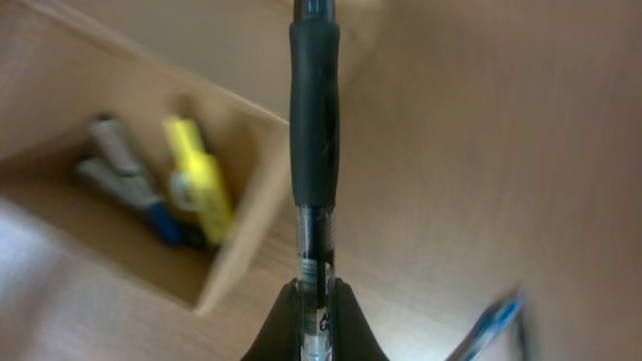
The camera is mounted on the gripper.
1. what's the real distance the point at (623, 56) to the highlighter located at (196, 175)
15.5 in
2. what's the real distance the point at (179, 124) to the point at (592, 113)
14.7 in
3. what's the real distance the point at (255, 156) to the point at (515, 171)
9.3 in
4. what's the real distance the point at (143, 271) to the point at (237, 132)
5.6 in
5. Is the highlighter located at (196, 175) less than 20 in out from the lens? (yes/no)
yes
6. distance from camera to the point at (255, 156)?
11.9 in
